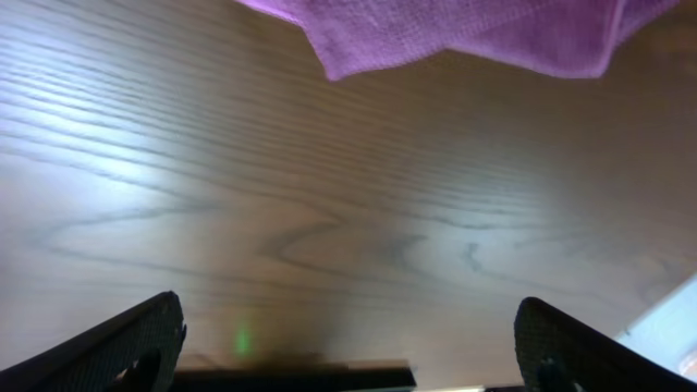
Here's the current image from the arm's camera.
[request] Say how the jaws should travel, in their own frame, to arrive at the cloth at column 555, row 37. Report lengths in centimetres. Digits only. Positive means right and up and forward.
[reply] [+11.8, +7.0, +14.6]
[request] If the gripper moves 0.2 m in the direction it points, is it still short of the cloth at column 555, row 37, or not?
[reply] no
